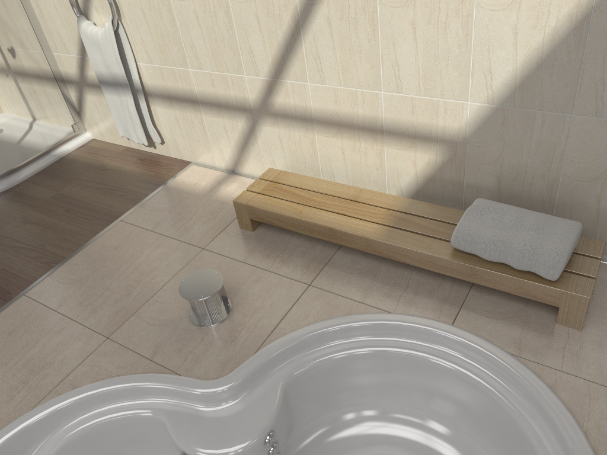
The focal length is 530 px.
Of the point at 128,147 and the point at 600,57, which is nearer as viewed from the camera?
the point at 600,57

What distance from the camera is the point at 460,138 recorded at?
1.77m

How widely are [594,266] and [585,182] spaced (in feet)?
0.88

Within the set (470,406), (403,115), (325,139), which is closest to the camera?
(470,406)

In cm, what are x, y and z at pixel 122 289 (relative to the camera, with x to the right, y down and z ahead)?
(-68, 23, 196)

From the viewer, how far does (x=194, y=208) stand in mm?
2326

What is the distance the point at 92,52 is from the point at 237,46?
2.74 feet

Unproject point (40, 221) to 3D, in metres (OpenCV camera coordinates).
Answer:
(-1.21, -0.03, 2.42)

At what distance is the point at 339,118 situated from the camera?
1990 mm

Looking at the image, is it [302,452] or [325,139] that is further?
[325,139]

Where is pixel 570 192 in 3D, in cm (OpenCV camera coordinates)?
(85, -11, 167)

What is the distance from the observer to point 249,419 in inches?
59.6

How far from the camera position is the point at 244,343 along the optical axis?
168 cm

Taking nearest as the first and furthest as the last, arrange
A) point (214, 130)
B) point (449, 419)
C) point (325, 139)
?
point (449, 419) < point (325, 139) < point (214, 130)

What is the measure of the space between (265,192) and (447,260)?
79 centimetres

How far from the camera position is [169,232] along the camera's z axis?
221cm

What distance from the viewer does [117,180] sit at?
2.61m

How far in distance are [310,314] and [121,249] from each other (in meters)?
0.90

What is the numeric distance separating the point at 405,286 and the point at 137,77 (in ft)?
5.21

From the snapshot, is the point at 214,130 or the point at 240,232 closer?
the point at 240,232

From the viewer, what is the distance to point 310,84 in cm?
197

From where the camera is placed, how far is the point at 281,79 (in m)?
2.03

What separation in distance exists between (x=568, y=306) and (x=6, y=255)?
216cm
